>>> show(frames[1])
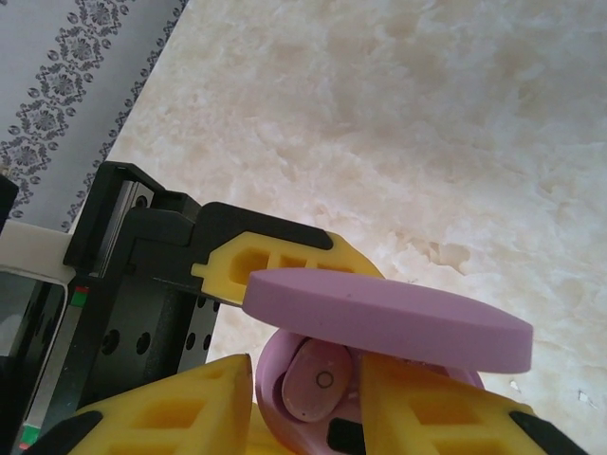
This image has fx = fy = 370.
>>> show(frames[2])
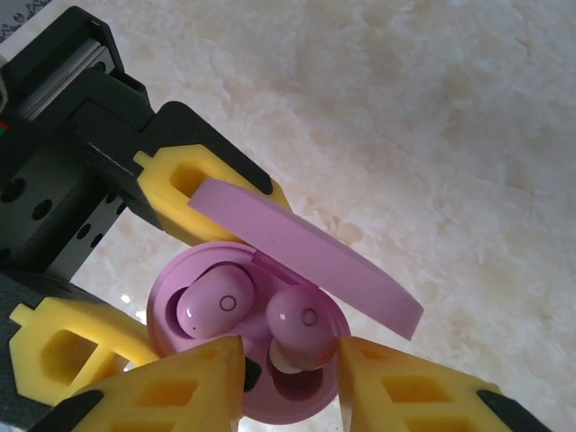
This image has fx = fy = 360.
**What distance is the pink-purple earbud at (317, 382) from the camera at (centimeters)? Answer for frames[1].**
9.4

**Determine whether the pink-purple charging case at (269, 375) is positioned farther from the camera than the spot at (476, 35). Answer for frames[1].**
no

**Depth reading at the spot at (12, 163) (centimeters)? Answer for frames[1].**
54.0

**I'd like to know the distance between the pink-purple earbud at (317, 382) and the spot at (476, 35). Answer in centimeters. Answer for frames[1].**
44.0

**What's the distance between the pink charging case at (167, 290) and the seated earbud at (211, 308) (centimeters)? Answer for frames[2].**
1.5

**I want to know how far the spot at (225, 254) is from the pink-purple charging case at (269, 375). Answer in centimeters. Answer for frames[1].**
3.5

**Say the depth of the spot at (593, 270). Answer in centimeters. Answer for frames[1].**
32.6

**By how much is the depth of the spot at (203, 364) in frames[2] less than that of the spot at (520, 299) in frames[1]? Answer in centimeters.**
26.8

